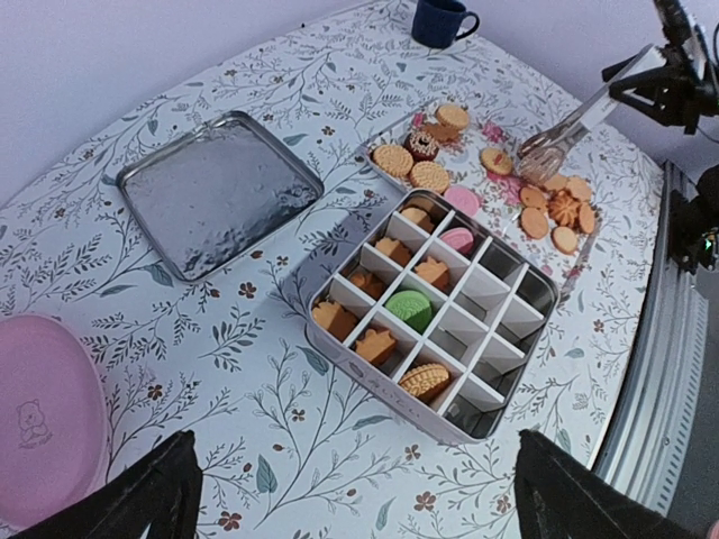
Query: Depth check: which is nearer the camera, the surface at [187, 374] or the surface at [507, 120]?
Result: surface at [187, 374]
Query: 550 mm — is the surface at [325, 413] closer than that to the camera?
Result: yep
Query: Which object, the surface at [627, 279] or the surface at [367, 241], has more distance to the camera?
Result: surface at [627, 279]
